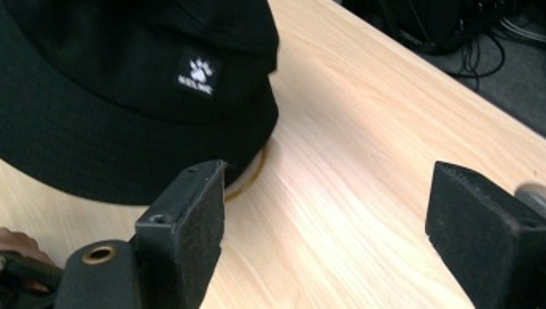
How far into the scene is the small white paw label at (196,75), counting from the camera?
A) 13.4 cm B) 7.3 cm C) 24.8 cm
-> C
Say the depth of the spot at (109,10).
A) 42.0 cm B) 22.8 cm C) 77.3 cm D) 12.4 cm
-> B
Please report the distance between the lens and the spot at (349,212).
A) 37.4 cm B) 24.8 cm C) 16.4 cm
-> A
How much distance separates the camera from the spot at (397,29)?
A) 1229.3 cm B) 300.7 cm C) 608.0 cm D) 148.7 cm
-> D
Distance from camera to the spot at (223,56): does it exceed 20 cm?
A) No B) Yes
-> B
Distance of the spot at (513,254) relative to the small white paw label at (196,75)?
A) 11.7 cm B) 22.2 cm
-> B
